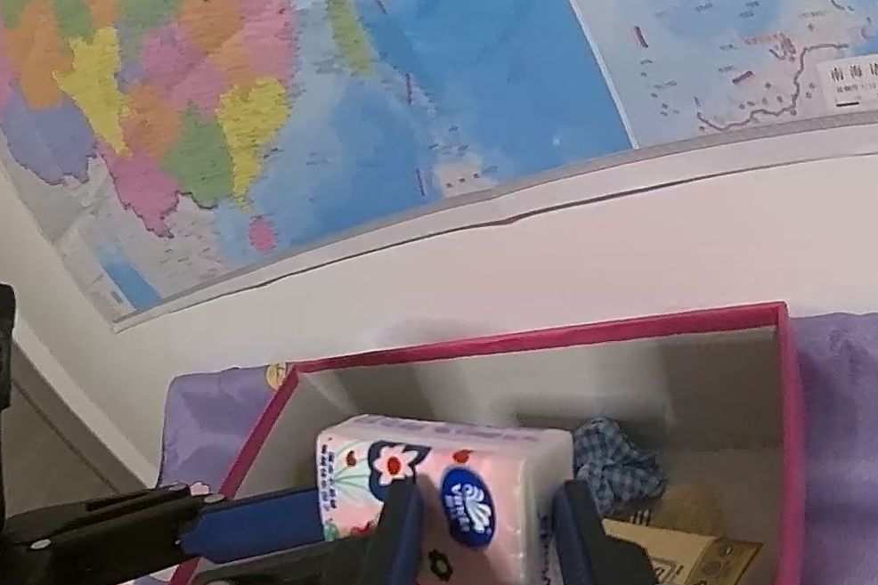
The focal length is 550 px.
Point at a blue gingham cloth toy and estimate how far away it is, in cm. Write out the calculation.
Pixel: (621, 474)
Endpoints: (587, 422), (638, 501)
Span in pixels = √((638 − 587)² + (501 − 422)²) = 94 px
Actual span ≈ 4.6 cm
Depth = focal length × actual span ÷ span in pixels = 550 × 4.6 ÷ 94 = 26.9 cm
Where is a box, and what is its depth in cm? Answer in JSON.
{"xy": [706, 389], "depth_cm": 22.4}
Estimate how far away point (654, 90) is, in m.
0.198
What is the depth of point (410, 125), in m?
0.259
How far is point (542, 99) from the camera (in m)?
0.222
